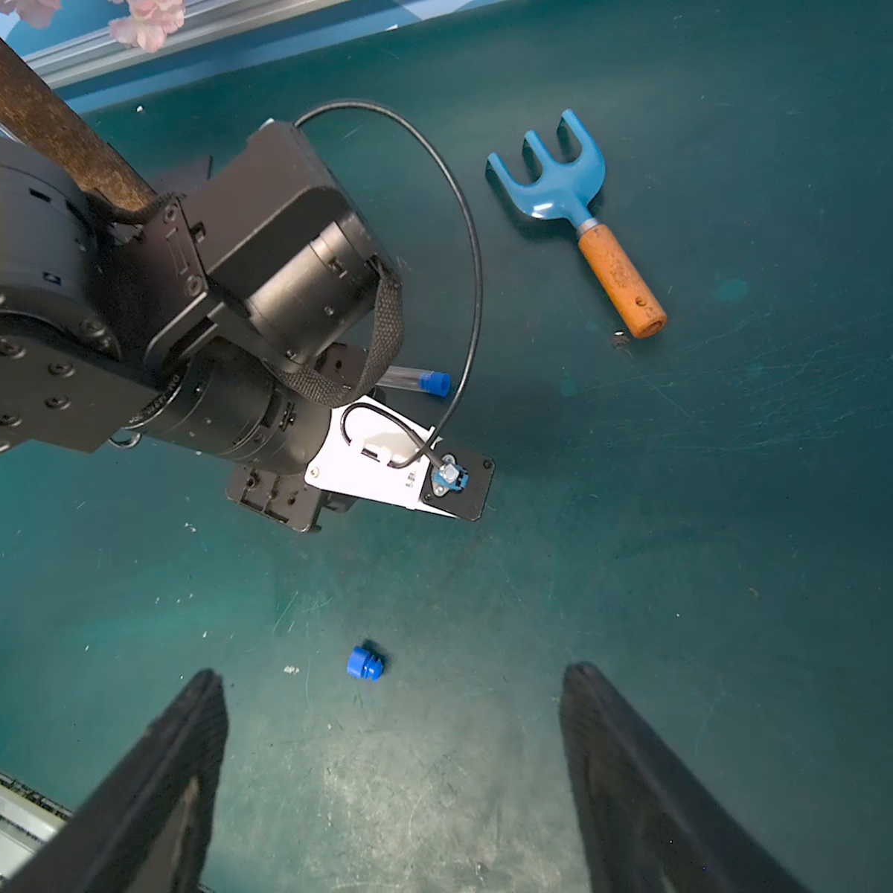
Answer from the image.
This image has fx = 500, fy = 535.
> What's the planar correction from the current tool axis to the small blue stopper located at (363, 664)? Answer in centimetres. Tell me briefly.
Go 1.4 cm to the left and 18.4 cm down.
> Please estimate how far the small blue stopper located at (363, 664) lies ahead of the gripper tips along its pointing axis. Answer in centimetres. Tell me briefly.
About 15.6 cm.
